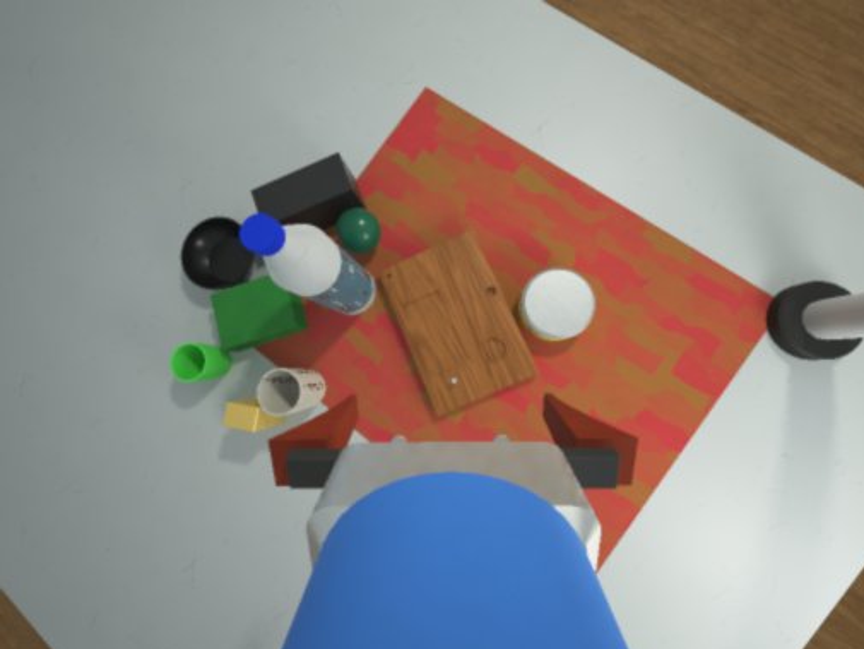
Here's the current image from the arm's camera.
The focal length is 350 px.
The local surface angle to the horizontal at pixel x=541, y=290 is 1 degree.
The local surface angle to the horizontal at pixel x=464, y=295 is 0 degrees.
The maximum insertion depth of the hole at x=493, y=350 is 0.5 cm.
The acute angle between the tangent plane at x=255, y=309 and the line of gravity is 90 degrees.
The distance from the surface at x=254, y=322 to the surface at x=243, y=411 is 11.3 cm.
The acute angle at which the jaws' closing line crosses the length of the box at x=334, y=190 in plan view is 21 degrees.
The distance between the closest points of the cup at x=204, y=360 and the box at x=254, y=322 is 1.0 cm.
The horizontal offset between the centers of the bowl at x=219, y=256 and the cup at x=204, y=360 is 14.5 cm.
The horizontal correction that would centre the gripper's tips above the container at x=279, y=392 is 20.9 cm.
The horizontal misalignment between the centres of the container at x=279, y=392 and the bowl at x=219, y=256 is 21.5 cm.
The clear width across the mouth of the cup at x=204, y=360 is 4.4 cm.
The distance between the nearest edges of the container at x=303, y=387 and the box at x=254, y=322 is 5.0 cm.
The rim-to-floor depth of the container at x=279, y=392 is 6.6 cm.
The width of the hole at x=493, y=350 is 3.1 cm.
